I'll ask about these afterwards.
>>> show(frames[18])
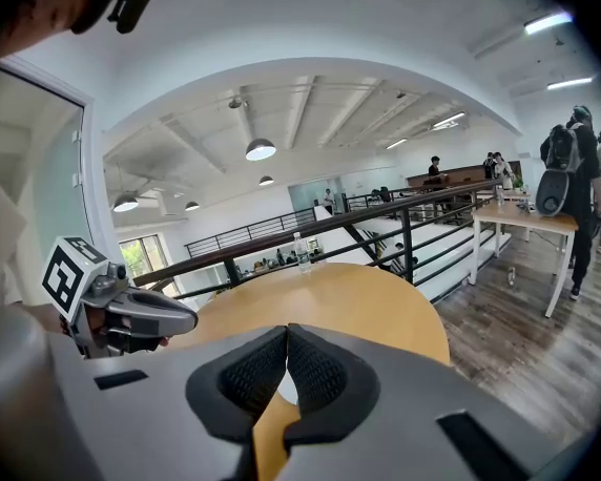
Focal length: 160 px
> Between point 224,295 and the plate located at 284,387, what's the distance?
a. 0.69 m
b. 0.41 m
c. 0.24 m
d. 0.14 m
a
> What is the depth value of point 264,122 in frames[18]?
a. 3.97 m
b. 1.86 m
a
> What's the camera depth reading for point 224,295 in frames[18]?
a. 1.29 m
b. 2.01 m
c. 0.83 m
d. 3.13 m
c
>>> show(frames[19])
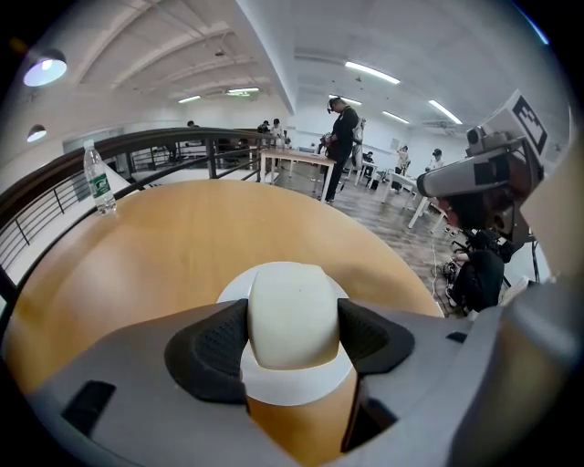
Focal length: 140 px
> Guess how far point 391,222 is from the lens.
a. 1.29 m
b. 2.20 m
b
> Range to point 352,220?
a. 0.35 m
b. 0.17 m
a
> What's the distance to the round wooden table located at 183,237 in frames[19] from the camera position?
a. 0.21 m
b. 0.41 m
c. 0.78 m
a
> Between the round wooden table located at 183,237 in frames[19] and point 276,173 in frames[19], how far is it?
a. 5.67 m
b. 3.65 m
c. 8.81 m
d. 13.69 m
b
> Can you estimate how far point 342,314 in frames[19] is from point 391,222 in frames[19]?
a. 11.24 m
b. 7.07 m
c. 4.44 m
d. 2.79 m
d
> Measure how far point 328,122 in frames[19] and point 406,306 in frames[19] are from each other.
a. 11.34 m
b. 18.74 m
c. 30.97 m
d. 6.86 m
d
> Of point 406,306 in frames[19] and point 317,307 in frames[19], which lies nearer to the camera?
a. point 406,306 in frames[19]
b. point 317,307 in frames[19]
b
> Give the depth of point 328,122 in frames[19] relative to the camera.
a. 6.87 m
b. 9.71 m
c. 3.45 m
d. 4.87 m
d
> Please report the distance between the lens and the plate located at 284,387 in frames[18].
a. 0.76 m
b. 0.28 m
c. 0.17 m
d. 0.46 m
b
